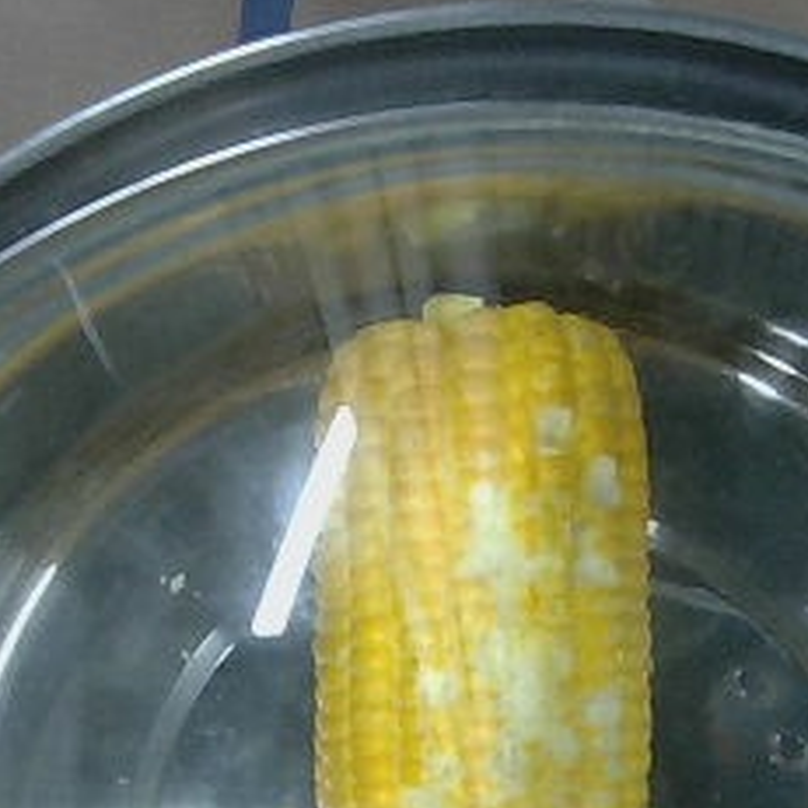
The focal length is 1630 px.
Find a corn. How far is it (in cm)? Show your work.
Pixel: (484, 557)
Endpoints: (320, 606), (648, 606)
Apparent span = 648 - 320 = 328 px
Physical span ≈ 4.9 cm
Depth = focal length * physical span / apparent span = 1630 * 4.9 / 328 = 24.4 cm
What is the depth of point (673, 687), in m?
0.294
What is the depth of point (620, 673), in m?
0.238
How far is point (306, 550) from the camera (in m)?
0.242
